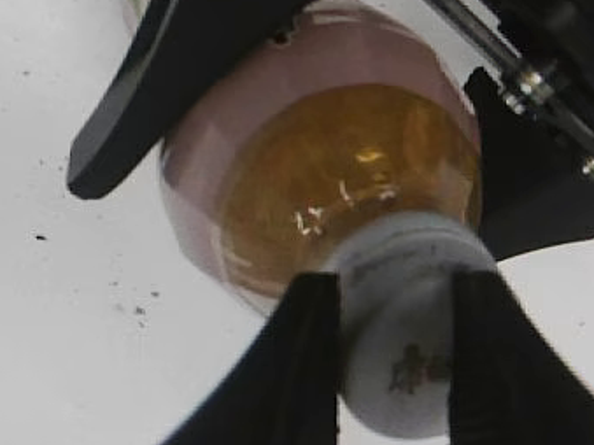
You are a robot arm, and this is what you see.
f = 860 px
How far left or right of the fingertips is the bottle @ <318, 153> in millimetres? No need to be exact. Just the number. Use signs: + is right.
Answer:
-12
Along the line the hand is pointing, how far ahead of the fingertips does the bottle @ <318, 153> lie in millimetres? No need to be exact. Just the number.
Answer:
20
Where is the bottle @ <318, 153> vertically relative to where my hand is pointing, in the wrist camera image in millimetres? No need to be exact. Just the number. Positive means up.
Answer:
+21
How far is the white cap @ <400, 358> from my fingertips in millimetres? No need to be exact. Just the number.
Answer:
10
